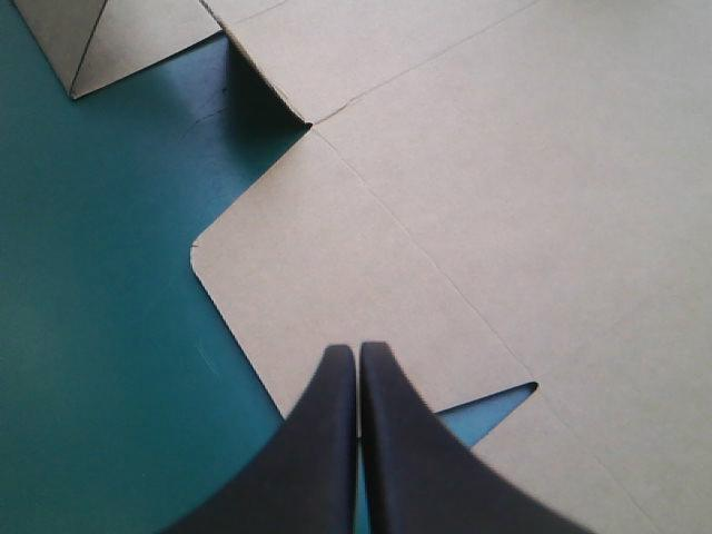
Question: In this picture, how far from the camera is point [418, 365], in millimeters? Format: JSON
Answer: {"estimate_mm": 254}

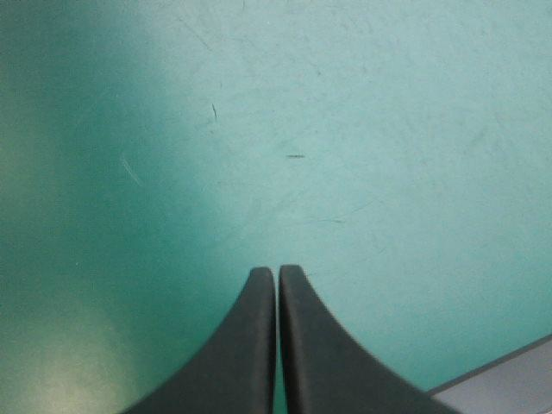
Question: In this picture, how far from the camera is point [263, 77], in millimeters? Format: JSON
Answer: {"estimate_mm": 241}

